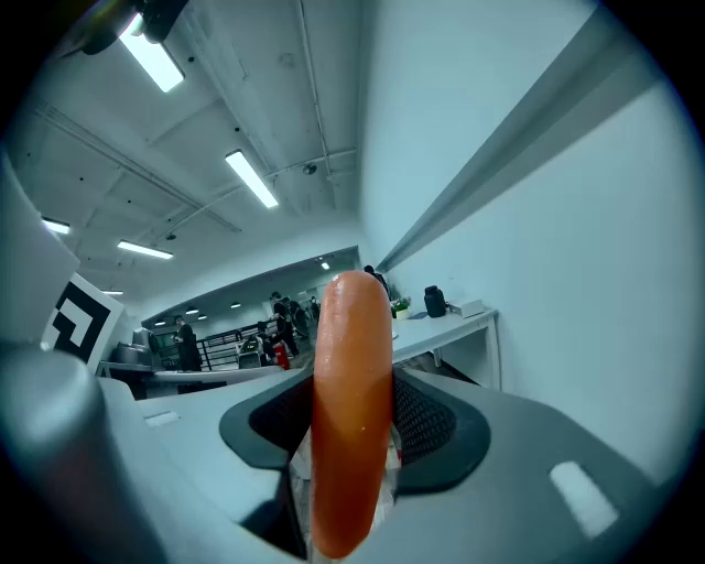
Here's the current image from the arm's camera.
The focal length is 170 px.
1. The spot at [411, 269] is less than 90 cm from camera, true? True or false?
False.
2. please estimate depth for the spot at [290, 210]
Report lengths in cm.
333
3. depth from camera for the sausage at [350, 413]
Report lengths in cm.
7
4. So how far away from us is the spot at [500, 294] in this picture, in cm?
73
5. Do you think the spot at [256, 316] or the spot at [230, 268] is closer to the camera?
spot at [230, 268]
